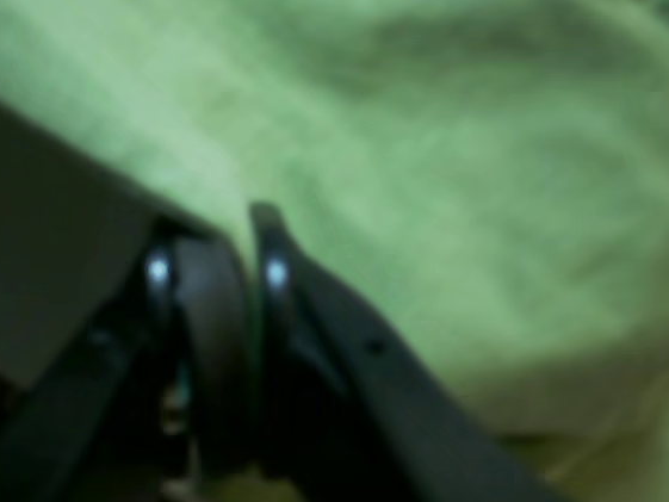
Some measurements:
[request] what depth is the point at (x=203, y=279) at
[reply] About 9.3 cm.
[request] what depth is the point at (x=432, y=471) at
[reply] About 6.2 cm.
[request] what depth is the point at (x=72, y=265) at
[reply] About 18.2 cm.
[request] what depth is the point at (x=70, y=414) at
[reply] About 6.7 cm.
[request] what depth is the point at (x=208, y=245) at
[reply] About 9.7 cm.
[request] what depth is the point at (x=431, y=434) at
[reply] About 6.8 cm.
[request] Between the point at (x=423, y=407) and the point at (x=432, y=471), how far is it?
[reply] Around 1.1 cm.
